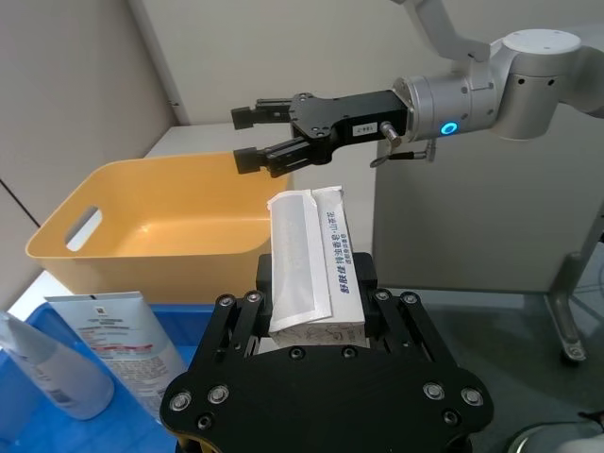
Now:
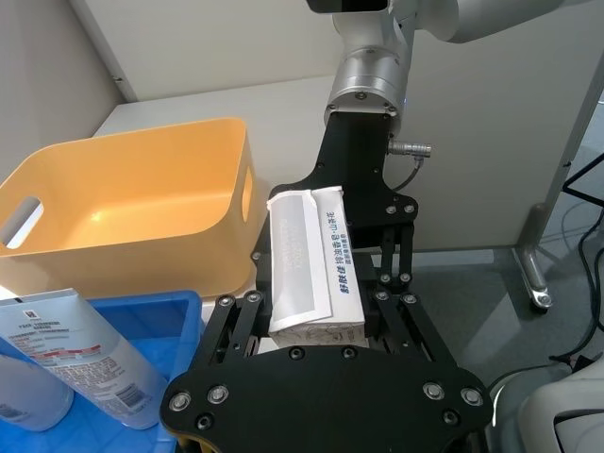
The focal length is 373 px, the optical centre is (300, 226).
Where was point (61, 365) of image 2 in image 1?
[116, 359]
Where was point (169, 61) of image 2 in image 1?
[222, 91]
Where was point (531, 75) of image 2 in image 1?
[570, 126]
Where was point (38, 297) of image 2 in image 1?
[107, 296]
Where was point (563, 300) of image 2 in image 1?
[598, 357]
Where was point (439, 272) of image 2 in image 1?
[465, 312]
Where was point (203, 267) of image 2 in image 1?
[242, 284]
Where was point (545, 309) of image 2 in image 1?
[576, 362]
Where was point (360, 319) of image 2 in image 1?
moved
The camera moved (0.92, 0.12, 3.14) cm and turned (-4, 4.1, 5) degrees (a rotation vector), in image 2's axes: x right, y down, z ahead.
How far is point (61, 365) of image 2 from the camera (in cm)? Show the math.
Same point in image 1: (116, 359)
Lens distortion: small
Without the rotation = (116, 359) rotated by (4, -4.1, -5) degrees = (98, 351)
Parallax in x = 98 - 61 = 37 px
Pixels from centre = 98 - 300 = -202 px
Depth = (focal length × move right - pixels from centre × move ahead) / parallax = (373 × 0.92 - (-202) × 3.14) / 37 = (343.16 - (-634.28)) / 37 = 977.44 / 37 = 26.4 cm
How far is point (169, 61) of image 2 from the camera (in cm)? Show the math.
Same point in image 1: (222, 91)
Lens distortion: small
Without the rotation = (222, 91) rotated by (4, -4.1, -5) degrees = (178, 67)
Parallax in x = 178 - 169 = 9 px, too small to triangulate
Depth ≈ 79.1 cm
